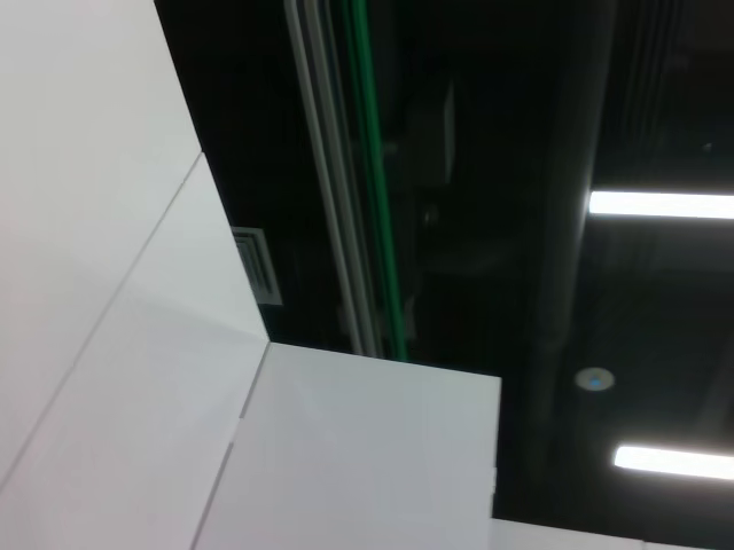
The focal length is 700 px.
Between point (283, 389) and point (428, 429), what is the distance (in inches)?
10.05

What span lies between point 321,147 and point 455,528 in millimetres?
2219

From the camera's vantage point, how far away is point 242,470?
107.9 cm

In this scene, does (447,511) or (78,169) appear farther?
(447,511)

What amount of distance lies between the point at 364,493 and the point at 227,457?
220 mm

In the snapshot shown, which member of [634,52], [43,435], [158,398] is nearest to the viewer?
[43,435]

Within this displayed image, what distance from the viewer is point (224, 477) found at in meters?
1.070

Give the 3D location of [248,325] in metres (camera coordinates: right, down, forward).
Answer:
(-0.189, 0.081, 1.188)

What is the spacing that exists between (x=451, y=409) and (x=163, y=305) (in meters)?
0.506

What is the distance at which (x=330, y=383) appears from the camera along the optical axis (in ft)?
3.942

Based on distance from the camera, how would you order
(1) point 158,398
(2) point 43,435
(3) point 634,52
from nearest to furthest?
(2) point 43,435, (1) point 158,398, (3) point 634,52

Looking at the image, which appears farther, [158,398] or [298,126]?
[298,126]

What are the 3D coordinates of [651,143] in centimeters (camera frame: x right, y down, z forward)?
(120.6, -55.6, 290.9)

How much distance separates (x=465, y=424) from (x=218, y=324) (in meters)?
0.424

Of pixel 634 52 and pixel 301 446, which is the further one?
pixel 634 52

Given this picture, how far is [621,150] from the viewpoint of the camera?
296.7 centimetres

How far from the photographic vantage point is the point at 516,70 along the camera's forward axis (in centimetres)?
275.6

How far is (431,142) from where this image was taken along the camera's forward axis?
304.4 cm

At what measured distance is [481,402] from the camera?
1.157 m

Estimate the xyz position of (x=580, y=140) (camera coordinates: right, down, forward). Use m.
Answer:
(0.915, -0.572, 2.908)

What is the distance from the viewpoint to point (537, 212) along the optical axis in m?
3.204

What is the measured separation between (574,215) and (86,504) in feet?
9.172

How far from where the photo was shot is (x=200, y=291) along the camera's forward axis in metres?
1.009
